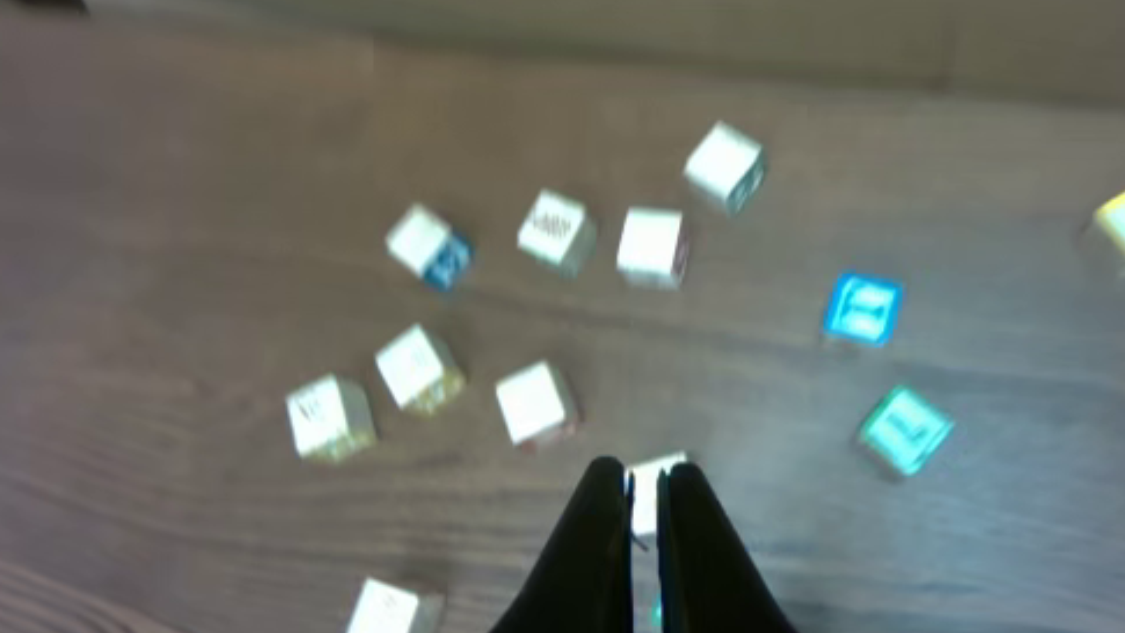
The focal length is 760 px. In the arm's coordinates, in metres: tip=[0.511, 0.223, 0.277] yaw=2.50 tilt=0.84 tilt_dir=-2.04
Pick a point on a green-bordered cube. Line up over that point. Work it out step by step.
Green-bordered cube: pixel (905, 427)
Going straight down, the gripper lands at: (780, 530)
Error right in the image ≈ 0.058 m
Error up in the image ≈ 0.042 m
Image right, in the arm's axes = (cos(yaw), sin(yaw)) = (cos(2.50), sin(2.50)) = (-0.801, 0.598)
Image up, in the arm's axes = (-sin(yaw), cos(yaw)) = (-0.598, -0.801)
Move = error right × image right + error up × image up = 0.058 × (-0.801, 0.598) + 0.042 × (-0.598, -0.801) = (-0.072, 0.001) m
Target = tip + move = (0.511, 0.223) + (-0.072, 0.001) = (0.439, 0.224) m
Length of the move = √((-0.072)² + 0.001²) = 0.072 m
Lined up before moving (within 0.02 m)? 0.072 ≥ 0.02, so no
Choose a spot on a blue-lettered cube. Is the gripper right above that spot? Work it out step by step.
Blue-lettered cube: pixel (430, 249)
Going straight down, the gripper lands at: (780, 530)
Error right in the image ≈ -0.186 m
Error up in the image ≈ 0.143 m
Image right, in the arm's axes = (cos(yaw), sin(yaw)) = (cos(2.50), sin(2.50)) = (-0.801, 0.598)
Image up, in the arm's axes = (-sin(yaw), cos(yaw)) = (-0.598, -0.801)
Move = error right × image right + error up × image up = -0.186 × (-0.801, 0.598) + 0.143 × (-0.598, -0.801) = (0.063, -0.226) m
Target = tip + move = (0.511, 0.223) + (0.063, -0.226) = (0.574, -0.003) m
Length of the move = √(0.063² + (-0.226)²) = 0.235 m
Lined up (within 0.02 m)? 0.235 ≥ 0.02, so no
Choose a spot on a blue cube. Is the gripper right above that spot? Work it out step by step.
Blue cube: pixel (868, 297)
Going straight down, the gripper lands at: (780, 530)
Error right in the image ≈ 0.048 m
Error up in the image ≈ 0.102 m
Image right, in the arm's axes = (cos(yaw), sin(yaw)) = (cos(2.50), sin(2.50)) = (-0.801, 0.598)
Image up, in the arm's axes = (-sin(yaw), cos(yaw)) = (-0.598, -0.801)
Move = error right × image right + error up × image up = 0.048 × (-0.801, 0.598) + 0.102 × (-0.598, -0.801) = (-0.099, -0.053) m
Target = tip + move = (0.511, 0.223) + (-0.099, -0.053) = (0.412, 0.170) m
Length of the move = √((-0.099)² + (-0.053)²) = 0.112 m
Lined up (within 0.02 m)? 0.112 ≥ 0.02, so no
